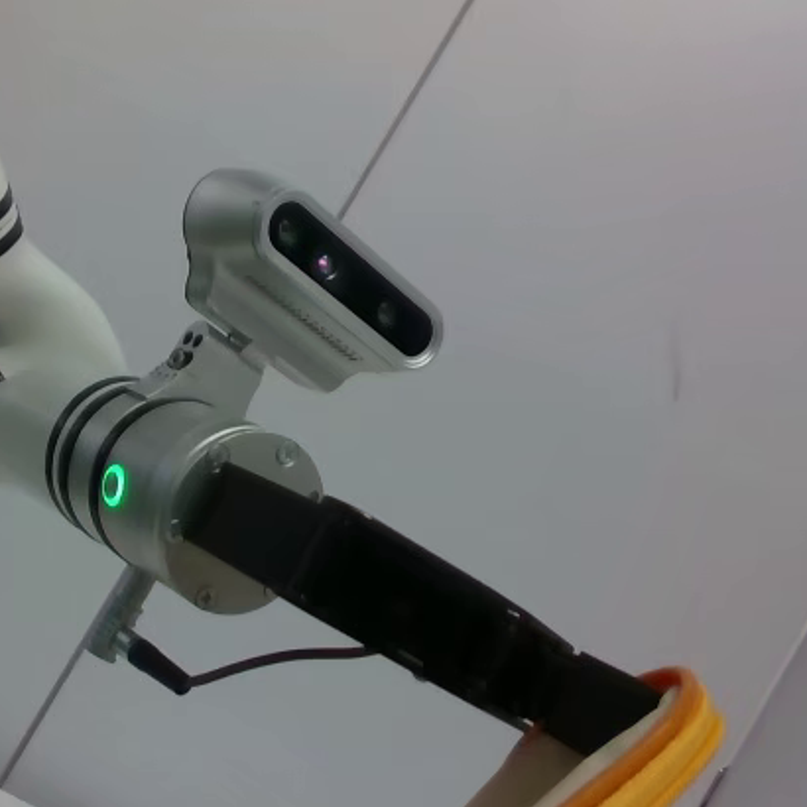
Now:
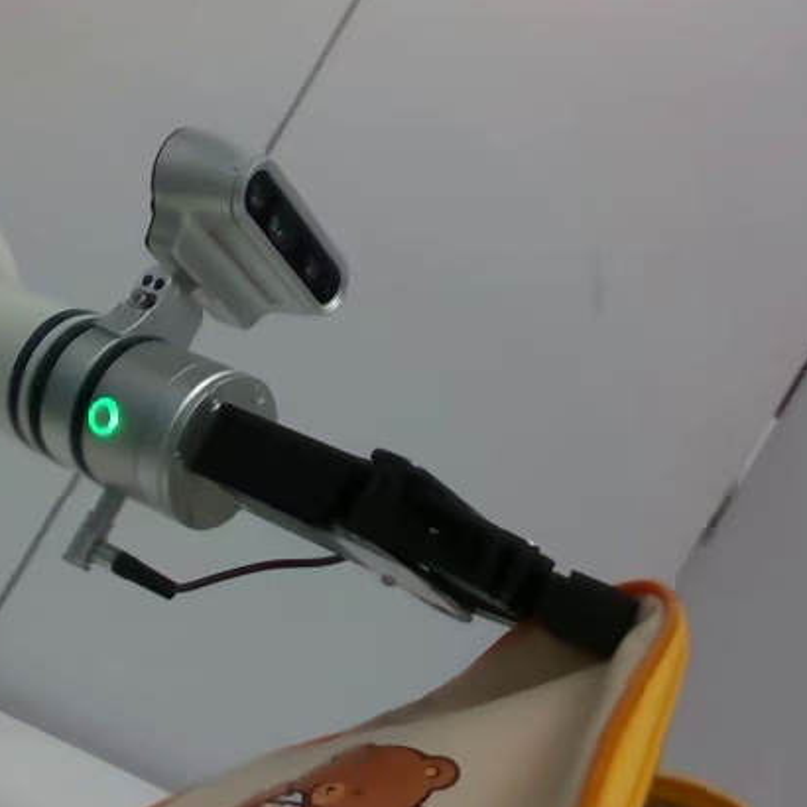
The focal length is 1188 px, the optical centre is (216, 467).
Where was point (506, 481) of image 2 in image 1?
[581, 582]
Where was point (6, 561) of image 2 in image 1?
[57, 658]
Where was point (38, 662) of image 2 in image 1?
[87, 763]
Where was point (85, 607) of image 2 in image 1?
[137, 706]
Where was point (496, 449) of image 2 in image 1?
[570, 549]
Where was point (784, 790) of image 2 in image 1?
out of view
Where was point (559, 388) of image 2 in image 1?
[637, 486]
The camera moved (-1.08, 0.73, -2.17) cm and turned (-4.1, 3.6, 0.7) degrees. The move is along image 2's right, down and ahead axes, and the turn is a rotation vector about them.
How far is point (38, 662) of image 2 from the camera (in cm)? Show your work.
Match in image 1: (87, 763)
Lens distortion: small
Corrected for the turn = (87, 763) rotated by (4.1, -3.6, -0.7) degrees = (16, 678)
Parallax in x = 16 − 38 = -22 px
Pixels from centre = 16 − 216 = -200 px
Depth = (focal length × move right − pixels from centre × move ahead) ÷ parallax = (1188 × (-1.08) − (-200) × (-2.17)) ÷ (-22) = (-1283.04 − 434) ÷ (-22) = -1717.04 ÷ (-22) = 78.0 cm
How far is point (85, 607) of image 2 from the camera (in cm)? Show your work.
Match in image 1: (137, 706)
Lens distortion: small
Corrected for the turn = (137, 706) rotated by (4.1, -3.6, -0.7) degrees = (65, 621)
Parallax in x = 65 − 85 = -20 px
Pixels from centre = 65 − 216 = -151 px
Depth = (focal length × move right − pixels from centre × move ahead) ÷ parallax = (1188 × (-1.08) − (-151) × (-2.17)) ÷ (-20) = (-1283.04 − 327.67) ÷ (-20) = -1610.71 ÷ (-20) = 80.5 cm
